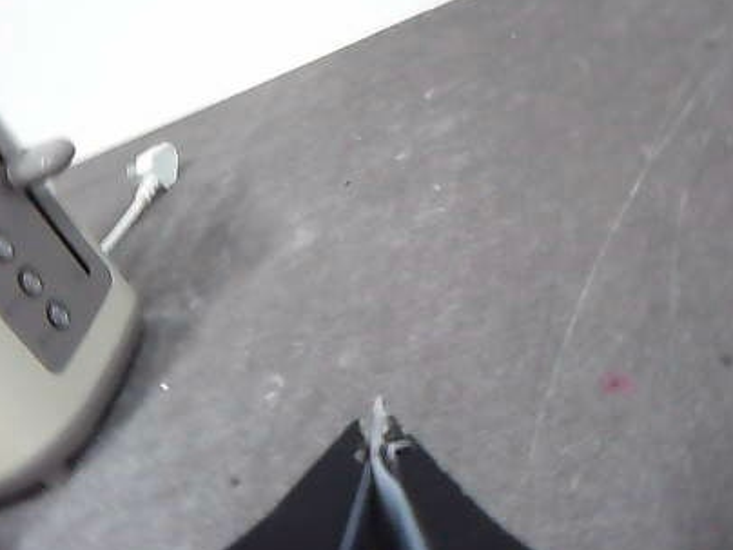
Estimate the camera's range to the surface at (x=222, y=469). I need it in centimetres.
35.2
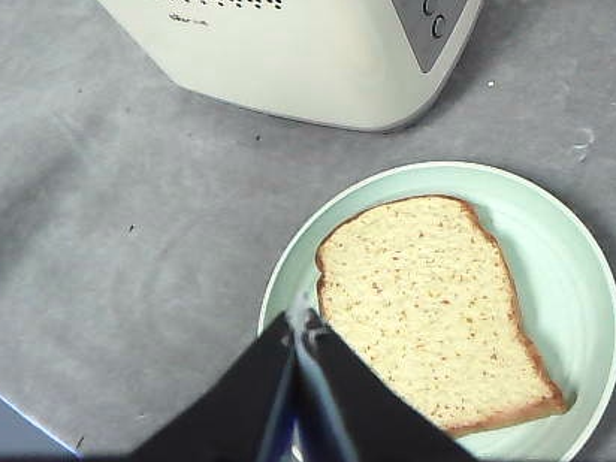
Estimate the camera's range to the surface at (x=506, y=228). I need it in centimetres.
40.6
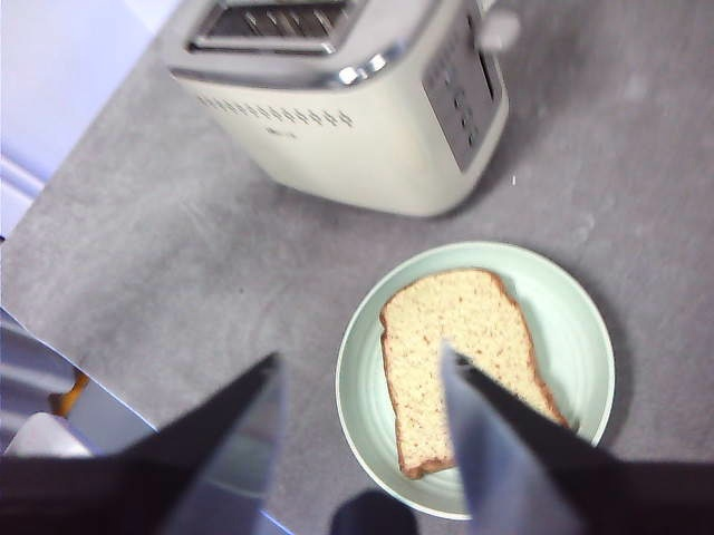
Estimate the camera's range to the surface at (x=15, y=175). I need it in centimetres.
131.1
